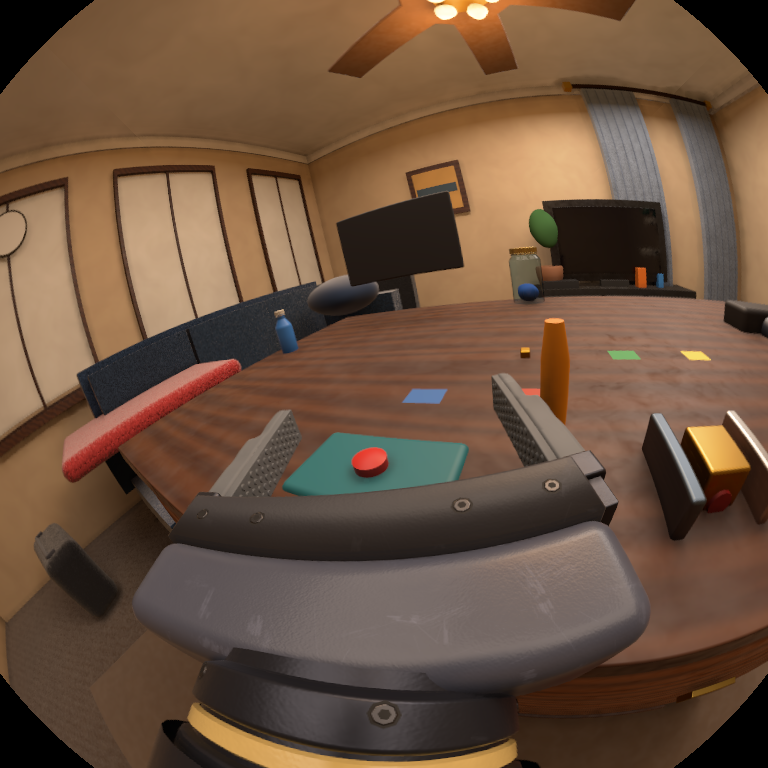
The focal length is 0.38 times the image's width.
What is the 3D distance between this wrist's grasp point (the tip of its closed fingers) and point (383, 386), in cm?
22.4

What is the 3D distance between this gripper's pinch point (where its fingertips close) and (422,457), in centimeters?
8.2

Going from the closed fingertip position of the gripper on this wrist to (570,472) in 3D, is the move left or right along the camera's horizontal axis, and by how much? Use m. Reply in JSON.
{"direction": "right", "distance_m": 0.040}

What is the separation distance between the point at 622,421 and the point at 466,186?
311.9 cm

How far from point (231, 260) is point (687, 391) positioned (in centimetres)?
285.4

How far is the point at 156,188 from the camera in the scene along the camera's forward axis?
1428 mm

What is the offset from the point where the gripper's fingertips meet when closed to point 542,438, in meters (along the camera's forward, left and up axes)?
(-0.067, -0.051, -0.005)

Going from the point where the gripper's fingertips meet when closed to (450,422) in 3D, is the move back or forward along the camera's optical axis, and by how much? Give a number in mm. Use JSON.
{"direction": "forward", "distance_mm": 110}

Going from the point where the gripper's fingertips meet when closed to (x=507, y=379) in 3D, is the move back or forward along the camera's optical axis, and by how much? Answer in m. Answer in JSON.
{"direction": "back", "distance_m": 0.022}

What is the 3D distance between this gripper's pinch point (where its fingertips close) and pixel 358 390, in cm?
23.2

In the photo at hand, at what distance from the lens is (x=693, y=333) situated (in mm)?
295

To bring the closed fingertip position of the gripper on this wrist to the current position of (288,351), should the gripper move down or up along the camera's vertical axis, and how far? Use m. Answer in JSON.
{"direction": "up", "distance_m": 0.097}

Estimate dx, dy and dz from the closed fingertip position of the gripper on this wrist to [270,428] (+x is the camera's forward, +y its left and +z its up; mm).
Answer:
(-15, 62, -9)

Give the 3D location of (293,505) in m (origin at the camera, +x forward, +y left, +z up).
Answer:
(0.067, 0.023, -0.031)

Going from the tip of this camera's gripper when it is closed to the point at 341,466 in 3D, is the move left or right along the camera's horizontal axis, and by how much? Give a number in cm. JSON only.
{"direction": "left", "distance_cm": 3.8}

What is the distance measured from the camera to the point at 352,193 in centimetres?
295.9

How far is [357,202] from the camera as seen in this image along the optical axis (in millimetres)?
2992

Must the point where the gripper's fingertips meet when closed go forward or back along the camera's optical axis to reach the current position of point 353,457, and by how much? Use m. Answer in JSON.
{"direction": "forward", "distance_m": 0.069}

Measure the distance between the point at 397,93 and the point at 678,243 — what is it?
10.470ft

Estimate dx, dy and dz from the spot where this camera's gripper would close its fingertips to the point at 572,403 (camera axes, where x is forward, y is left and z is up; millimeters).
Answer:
(84, -179, -5)
